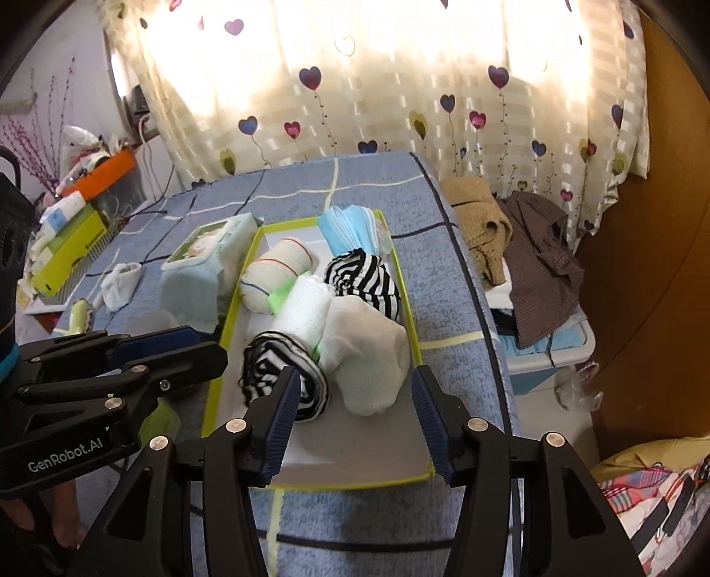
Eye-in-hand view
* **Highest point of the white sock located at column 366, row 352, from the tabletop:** 0.051 meters
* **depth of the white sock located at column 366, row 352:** 0.169 meters
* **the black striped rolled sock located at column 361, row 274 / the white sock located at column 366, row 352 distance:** 0.073 meters
